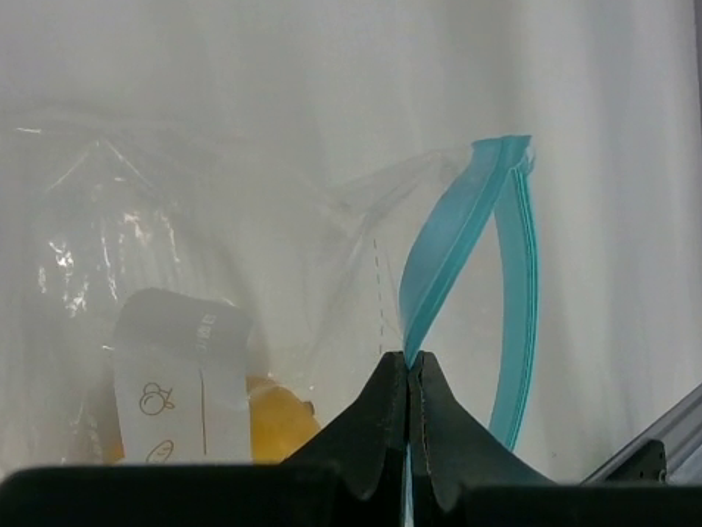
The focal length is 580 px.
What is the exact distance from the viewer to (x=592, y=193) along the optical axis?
45.6cm

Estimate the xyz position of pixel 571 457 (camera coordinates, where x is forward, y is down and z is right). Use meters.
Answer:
(0.444, 0.157, 0.179)

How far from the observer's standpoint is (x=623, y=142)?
0.487 m

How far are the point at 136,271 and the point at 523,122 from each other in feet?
0.919

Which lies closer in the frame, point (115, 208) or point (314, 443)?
point (314, 443)

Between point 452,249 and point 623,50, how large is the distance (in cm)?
44.0

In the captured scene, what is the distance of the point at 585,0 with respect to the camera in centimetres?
44.9

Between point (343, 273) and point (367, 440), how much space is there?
0.225 m

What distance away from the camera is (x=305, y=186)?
0.296 m

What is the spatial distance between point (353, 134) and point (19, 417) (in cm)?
20.0

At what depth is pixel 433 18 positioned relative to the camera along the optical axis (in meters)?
0.349

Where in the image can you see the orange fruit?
[280,423]

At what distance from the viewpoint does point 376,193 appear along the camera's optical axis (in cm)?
32.3

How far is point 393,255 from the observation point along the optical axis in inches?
13.13

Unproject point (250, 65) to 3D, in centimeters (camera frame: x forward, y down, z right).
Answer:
(27.9, -9.2, -4.6)

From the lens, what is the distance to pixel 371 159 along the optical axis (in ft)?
1.053

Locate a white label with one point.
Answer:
(177,382)

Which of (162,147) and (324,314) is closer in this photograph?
(162,147)

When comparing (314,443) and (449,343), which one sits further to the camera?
(449,343)
